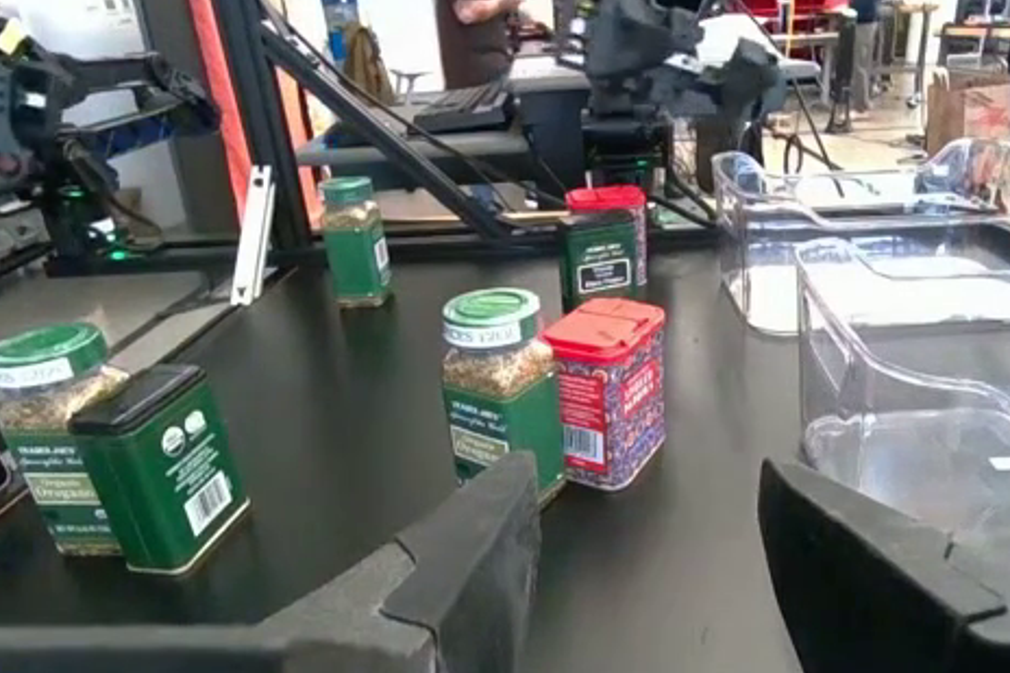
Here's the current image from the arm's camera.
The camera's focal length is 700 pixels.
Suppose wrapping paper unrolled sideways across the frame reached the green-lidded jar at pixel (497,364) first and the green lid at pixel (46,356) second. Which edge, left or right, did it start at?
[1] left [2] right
2
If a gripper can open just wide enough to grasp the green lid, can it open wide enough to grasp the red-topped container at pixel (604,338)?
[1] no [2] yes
1
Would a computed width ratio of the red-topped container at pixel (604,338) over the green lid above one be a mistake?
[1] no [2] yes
1
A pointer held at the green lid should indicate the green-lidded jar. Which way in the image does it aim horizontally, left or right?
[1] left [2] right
2
